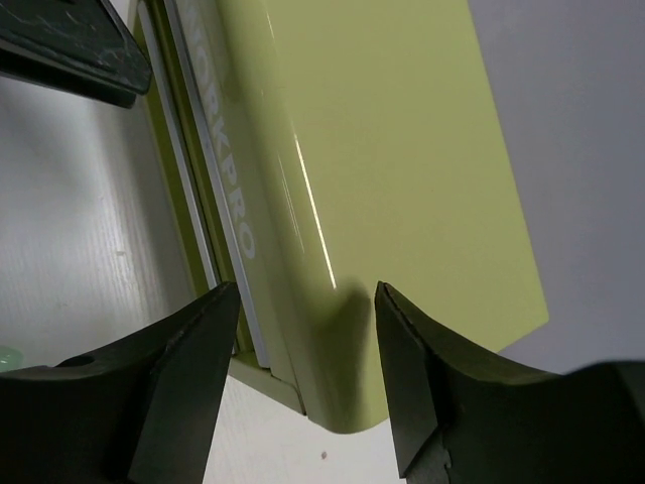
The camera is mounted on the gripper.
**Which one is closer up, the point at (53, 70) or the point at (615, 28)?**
The point at (53, 70)

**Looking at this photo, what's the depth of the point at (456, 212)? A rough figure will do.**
186 mm

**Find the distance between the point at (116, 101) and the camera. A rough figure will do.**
192 mm

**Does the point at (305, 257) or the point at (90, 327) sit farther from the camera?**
The point at (90, 327)

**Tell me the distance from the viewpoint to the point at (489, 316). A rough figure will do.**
189 mm

